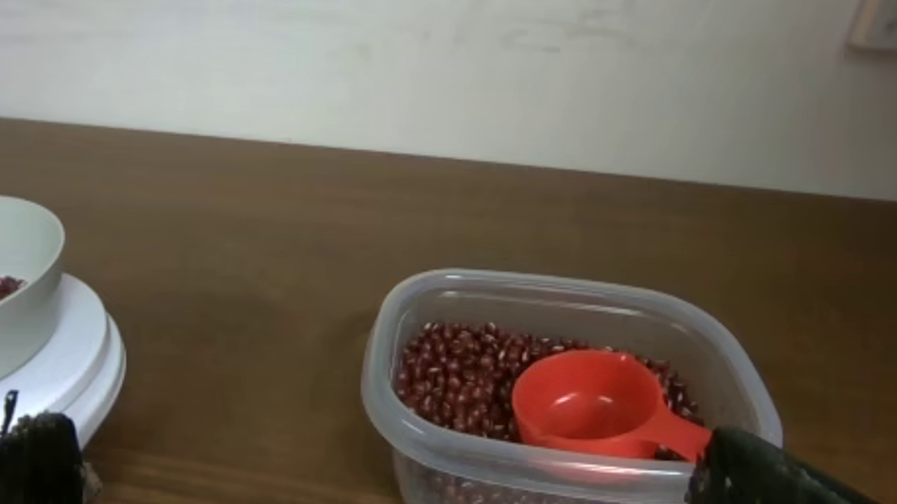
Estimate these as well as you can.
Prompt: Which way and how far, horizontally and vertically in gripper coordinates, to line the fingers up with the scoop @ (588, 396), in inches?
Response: Right by 3.3 inches, down by 4.7 inches.

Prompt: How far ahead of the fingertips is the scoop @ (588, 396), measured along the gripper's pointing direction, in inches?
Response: 6.1 inches.

